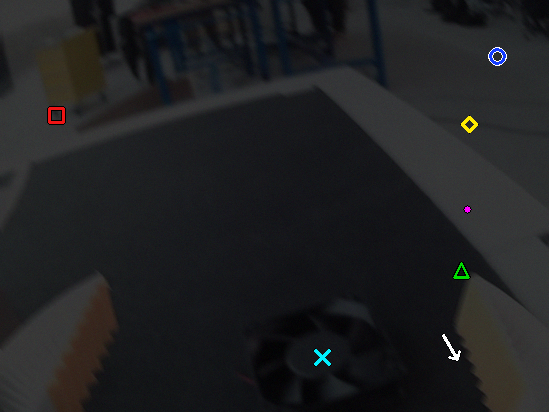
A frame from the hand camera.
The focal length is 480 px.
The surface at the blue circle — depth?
3.97 meters.
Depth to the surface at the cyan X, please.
0.30 meters, roughly.
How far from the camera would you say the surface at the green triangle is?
I'd estimate 0.39 meters.
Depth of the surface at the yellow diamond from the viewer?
I'd estimate 2.58 meters.
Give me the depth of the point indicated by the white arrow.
The camera is 0.31 meters from the point indicated by the white arrow.
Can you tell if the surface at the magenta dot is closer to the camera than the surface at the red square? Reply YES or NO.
YES
